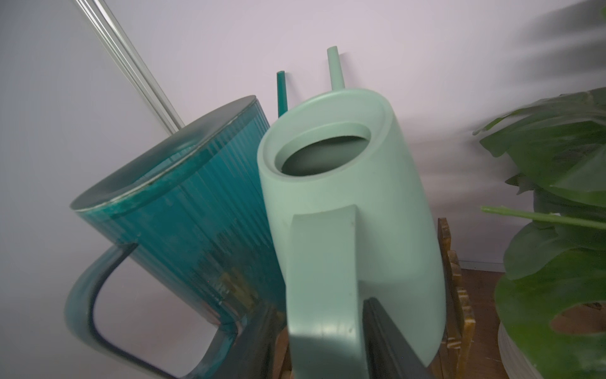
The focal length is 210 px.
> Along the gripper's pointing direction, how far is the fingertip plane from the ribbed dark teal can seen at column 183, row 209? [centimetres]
It's 5.4 cm.
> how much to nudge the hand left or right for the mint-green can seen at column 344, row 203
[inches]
It's 0.5 in right.
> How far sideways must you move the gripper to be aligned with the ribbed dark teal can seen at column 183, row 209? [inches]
About 3.3 in left.
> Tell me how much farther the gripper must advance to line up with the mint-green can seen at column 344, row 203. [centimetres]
1.6 cm or so.
